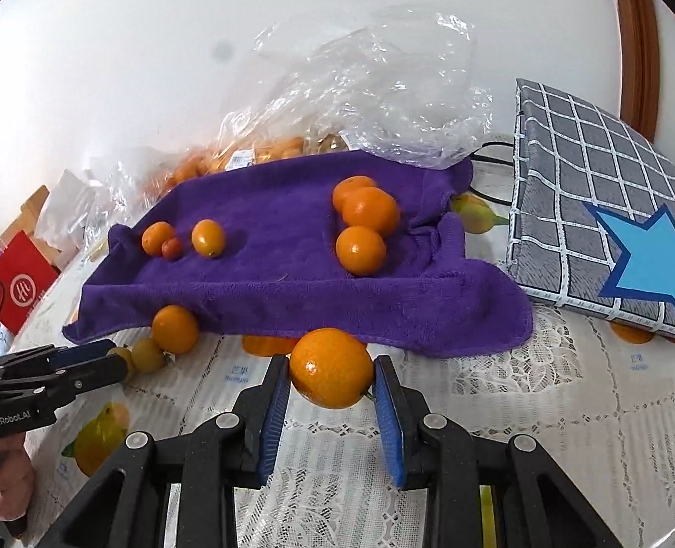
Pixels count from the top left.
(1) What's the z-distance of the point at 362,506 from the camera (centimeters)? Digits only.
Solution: 10.3
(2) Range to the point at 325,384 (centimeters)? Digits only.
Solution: 9.9
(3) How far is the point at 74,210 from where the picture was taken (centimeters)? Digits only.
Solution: 47.9
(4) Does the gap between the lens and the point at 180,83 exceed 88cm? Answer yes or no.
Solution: no
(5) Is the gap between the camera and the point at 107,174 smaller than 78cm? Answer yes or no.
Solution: yes
